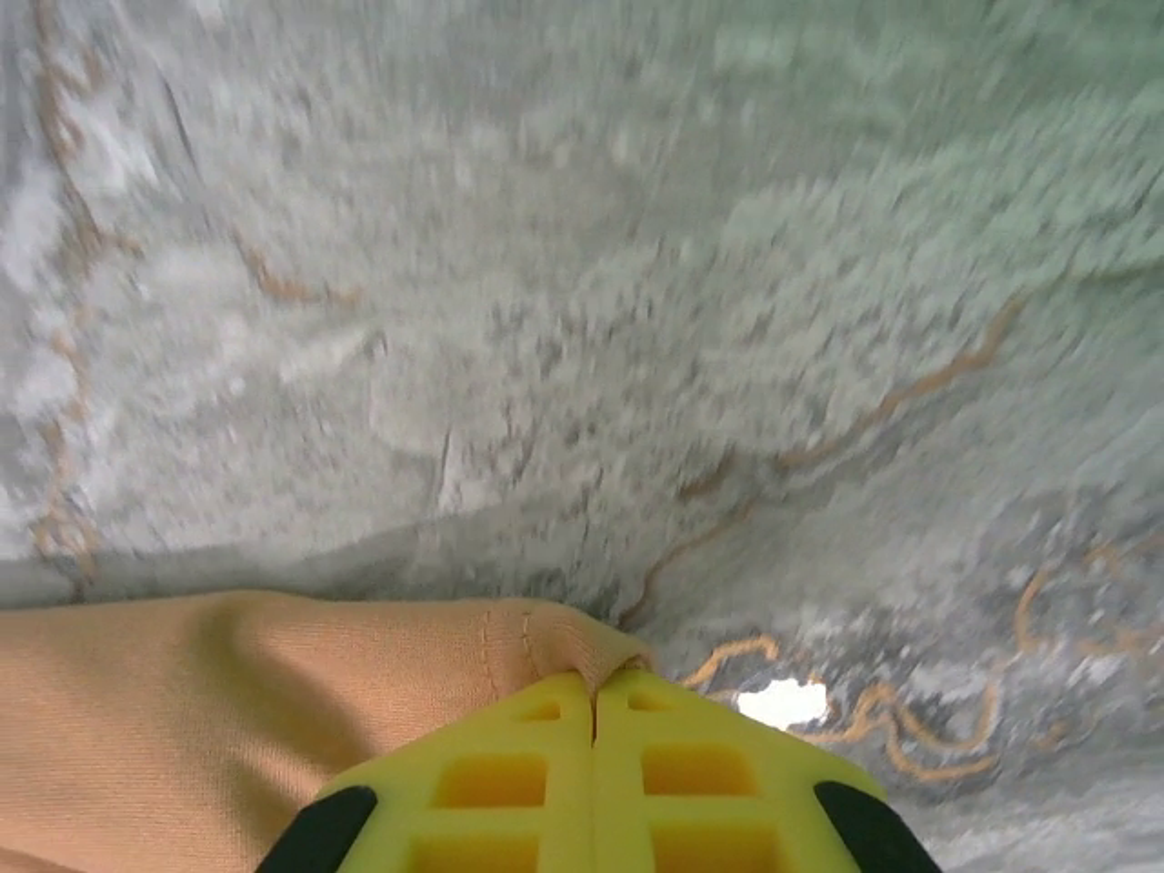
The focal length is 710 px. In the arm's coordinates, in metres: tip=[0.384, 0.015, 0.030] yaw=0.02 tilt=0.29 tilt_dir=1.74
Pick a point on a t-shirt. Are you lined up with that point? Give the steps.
T-shirt: at (219, 728)
Where the gripper would land: (596, 651)
Gap right in the picture ≈ -0.056 m
Gap up in the picture ≈ -0.009 m
Picture right, in the arm's axes = (cos(yaw), sin(yaw)) = (cos(0.02), sin(0.02)) = (1.000, 0.020)
Picture up, in the arm's axes = (-sin(yaw), cos(yaw)) = (-0.020, 1.000)
Move = gap right · picture right + gap up · picture up = -0.056 · (1.000, 0.020) + (-0.009) · (-0.020, 1.000) = (-0.056, -0.010) m
Target = tip + move = (0.384, 0.015) + (-0.056, -0.010) = (0.328, 0.005) m
Length of the move = √((-0.056)² + (-0.010)²) = 0.057 m
Lined up (within 0.02 m)? 0.057 ≥ 0.02, so no
